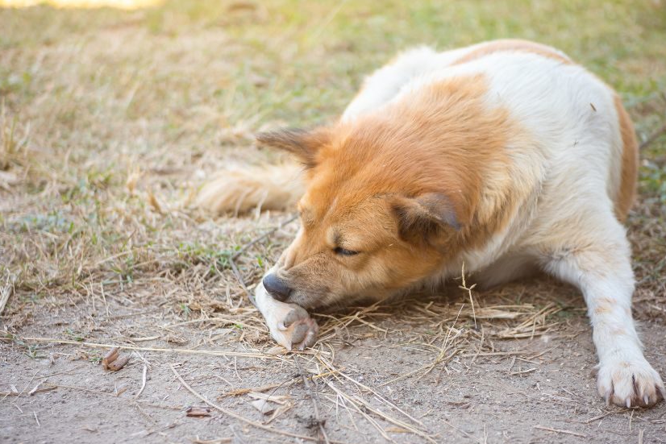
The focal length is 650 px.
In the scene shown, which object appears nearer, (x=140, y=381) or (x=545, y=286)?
(x=140, y=381)

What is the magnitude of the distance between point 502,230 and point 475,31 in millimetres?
4542

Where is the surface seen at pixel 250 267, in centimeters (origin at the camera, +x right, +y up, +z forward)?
(-46, -25, 368)

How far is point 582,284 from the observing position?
3.32 meters

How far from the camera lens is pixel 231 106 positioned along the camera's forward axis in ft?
18.6

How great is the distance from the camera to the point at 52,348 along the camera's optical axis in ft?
9.72

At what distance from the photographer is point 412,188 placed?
118 inches

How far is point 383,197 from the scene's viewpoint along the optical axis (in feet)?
9.78

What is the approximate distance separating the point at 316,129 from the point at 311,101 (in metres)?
2.29

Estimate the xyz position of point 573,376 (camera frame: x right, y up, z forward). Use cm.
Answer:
(108, -69, 290)

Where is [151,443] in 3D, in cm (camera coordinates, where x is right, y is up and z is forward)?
(-67, -82, 242)

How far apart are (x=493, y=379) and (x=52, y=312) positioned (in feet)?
6.97

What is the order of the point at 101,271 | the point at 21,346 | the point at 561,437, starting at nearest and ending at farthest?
the point at 561,437 < the point at 21,346 < the point at 101,271

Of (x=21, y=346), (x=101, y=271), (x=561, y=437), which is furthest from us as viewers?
(x=101, y=271)

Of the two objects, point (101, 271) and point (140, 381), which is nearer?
point (140, 381)

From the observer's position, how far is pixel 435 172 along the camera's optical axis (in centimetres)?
305

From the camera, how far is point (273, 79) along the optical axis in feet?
20.3

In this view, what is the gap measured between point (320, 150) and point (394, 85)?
4.36 ft

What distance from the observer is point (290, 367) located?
289 cm

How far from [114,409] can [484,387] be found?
1534 millimetres

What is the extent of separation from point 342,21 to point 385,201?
17.2 ft

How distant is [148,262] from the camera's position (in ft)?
11.8

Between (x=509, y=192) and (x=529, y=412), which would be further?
(x=509, y=192)
